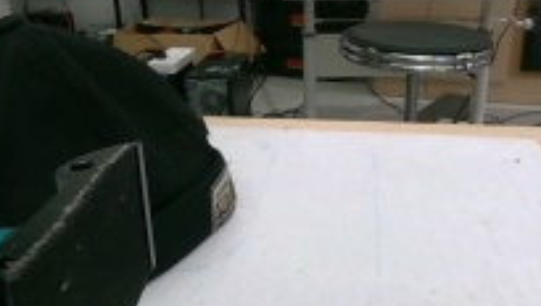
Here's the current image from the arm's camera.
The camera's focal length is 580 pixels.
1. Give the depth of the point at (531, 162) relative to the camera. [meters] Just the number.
0.390
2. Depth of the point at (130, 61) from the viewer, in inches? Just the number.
12.3
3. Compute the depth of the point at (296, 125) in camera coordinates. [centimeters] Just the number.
48.9
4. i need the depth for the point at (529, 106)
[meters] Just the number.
2.554
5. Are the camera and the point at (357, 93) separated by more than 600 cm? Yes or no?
no
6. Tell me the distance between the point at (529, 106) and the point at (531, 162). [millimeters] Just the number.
2398
